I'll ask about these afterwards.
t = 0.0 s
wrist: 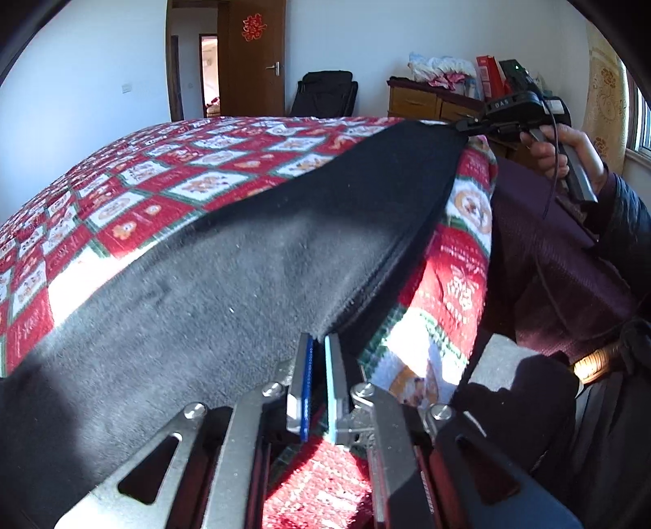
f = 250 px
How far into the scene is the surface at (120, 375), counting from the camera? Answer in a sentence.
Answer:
The camera depth at the surface at (120, 375) is 9.4 cm.
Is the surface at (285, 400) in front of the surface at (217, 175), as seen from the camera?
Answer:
yep
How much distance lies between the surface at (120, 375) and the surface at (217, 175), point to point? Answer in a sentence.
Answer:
The direct distance between the surface at (120, 375) and the surface at (217, 175) works out to 27.2 cm.
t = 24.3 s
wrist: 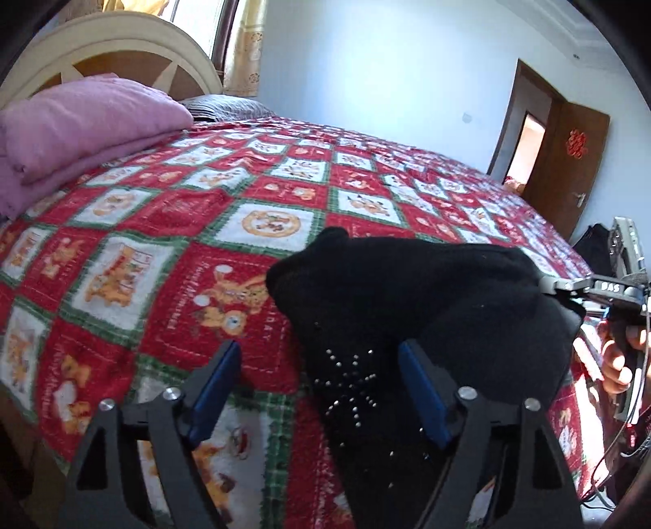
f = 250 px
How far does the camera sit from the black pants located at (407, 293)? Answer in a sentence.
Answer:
The estimated depth of the black pants located at (407, 293) from the camera is 12.2 cm.
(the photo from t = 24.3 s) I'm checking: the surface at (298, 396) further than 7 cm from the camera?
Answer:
yep
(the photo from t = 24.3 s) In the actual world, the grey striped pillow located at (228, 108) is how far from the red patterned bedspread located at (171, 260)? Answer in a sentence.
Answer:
The grey striped pillow located at (228, 108) and the red patterned bedspread located at (171, 260) are 107.0 cm apart.
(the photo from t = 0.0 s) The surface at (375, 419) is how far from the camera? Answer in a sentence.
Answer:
The range from the camera to the surface at (375, 419) is 6.4 cm.
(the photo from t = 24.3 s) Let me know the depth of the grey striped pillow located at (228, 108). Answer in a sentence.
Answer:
The distance between the lens and the grey striped pillow located at (228, 108) is 87.2 cm.
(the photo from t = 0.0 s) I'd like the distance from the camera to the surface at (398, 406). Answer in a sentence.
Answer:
Seen from the camera, the surface at (398, 406) lies at a depth of 6.9 cm.
